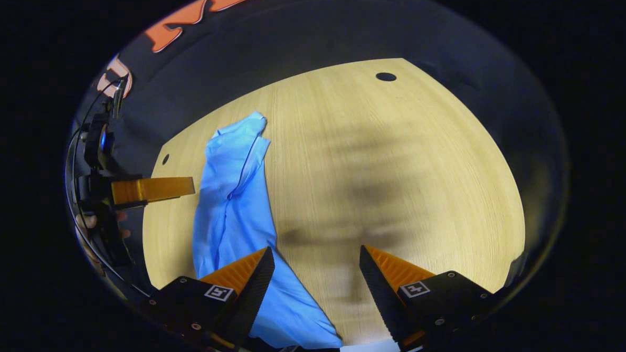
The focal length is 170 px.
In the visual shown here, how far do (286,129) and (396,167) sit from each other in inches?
9.12

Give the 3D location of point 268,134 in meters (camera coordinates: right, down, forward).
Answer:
(-0.098, -0.105, 0.354)

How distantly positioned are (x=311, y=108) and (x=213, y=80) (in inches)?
12.75

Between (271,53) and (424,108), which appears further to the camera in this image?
(271,53)

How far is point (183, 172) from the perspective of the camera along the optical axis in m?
0.412

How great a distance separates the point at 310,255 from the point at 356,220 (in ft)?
0.277

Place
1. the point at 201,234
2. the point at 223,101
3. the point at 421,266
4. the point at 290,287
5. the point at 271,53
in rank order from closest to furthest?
the point at 421,266
the point at 290,287
the point at 201,234
the point at 271,53
the point at 223,101

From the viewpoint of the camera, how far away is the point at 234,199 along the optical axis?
28.7 cm

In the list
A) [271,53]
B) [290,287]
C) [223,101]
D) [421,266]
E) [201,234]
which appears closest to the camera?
[421,266]

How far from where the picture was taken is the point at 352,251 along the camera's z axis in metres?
0.198

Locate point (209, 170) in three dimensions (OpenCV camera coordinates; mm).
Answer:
(-245, -17, 348)

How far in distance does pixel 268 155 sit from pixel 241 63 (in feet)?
1.062

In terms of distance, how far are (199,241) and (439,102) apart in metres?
0.597

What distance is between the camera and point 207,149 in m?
0.384

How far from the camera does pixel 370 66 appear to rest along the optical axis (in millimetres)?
381

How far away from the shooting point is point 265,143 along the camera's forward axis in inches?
13.18

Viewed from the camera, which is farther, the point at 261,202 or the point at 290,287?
the point at 261,202

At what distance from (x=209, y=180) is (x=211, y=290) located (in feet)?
1.091

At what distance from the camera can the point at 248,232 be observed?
0.246 m

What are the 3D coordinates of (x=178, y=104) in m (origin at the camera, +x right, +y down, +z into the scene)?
(-0.458, -0.282, 0.390)

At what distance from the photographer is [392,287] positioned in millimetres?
70

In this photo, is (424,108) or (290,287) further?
(424,108)

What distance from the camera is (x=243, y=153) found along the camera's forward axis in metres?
0.335
